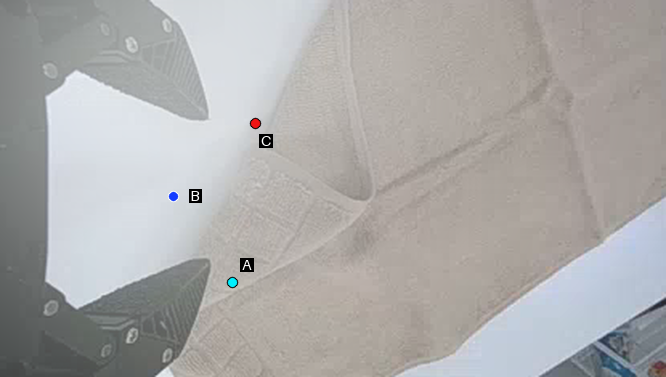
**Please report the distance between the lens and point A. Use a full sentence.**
Point A is at a depth of 25.5 centimetres.

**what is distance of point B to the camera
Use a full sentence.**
In camera coordinates, point B has a depth of 24.2 centimetres.

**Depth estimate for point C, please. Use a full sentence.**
The image puts point C at a depth of 24.2 centimetres.

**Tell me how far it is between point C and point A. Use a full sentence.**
Taking depth into account, point C and point A are 11.7 centimetres apart.

